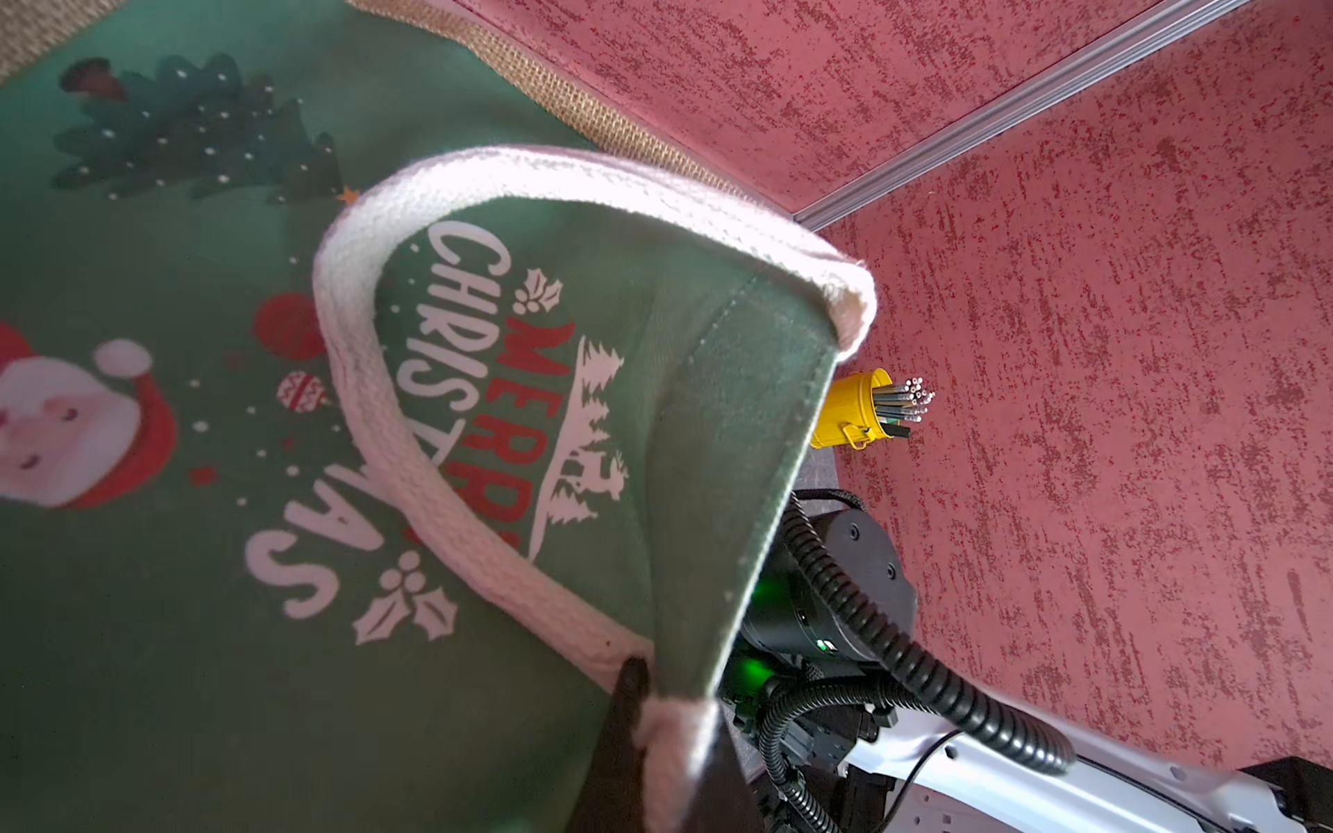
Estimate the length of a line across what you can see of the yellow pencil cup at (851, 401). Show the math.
Real size ~ 9.2 cm
Edge pixels: (848, 443), (854, 374)
Size in the image = sqrt((854 - 848)**2 + (443 - 374)**2) = 69 px
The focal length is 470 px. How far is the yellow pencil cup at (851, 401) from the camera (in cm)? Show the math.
Depth = focal length * real size / size in the image = 470 * 9.2 / 69 = 62.7 cm
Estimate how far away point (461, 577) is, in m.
0.122
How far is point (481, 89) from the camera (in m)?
0.183
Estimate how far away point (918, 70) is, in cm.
58.0
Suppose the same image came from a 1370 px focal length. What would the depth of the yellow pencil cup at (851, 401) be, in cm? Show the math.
Depth = focal length * real size / size in the image = 1370 * 9.2 / 69 = 182.7 cm
